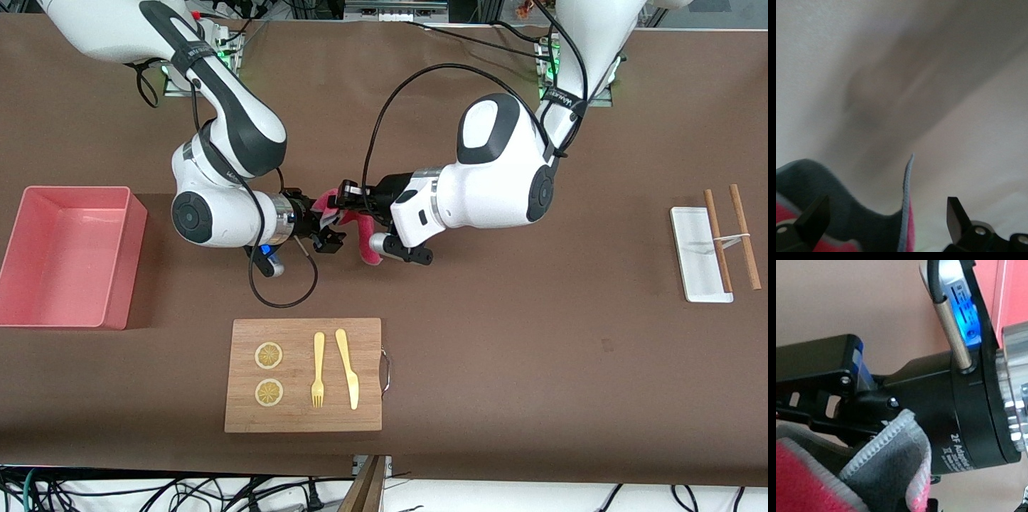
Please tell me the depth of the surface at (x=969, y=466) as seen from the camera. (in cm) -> 23.0 cm.
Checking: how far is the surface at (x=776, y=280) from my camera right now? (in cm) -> 44.6 cm.
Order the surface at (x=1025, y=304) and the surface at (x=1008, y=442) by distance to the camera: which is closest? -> The surface at (x=1008, y=442).
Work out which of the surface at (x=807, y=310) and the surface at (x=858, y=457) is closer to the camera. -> The surface at (x=858, y=457).
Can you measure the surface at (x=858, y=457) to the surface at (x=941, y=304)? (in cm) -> 8.7 cm.
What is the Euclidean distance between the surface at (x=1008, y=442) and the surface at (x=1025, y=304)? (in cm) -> 66.9 cm.
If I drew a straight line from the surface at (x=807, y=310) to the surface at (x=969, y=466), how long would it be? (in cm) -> 33.6 cm.
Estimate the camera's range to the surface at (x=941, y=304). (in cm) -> 19.3 cm.
